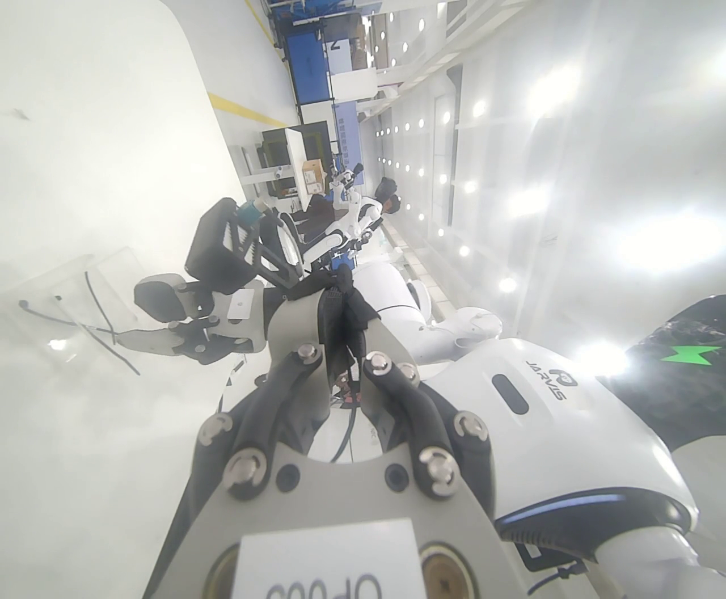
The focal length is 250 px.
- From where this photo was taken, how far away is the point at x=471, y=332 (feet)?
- 1.8 feet
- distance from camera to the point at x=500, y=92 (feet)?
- 13.5 feet
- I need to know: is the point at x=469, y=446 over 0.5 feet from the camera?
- No
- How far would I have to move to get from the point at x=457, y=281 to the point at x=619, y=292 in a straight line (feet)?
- 8.8 feet
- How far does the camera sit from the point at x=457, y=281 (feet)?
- 18.7 feet
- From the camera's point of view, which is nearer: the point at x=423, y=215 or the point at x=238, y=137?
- The point at x=238, y=137
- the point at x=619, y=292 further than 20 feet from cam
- No
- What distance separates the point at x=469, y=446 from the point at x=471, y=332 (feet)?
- 1.8 feet
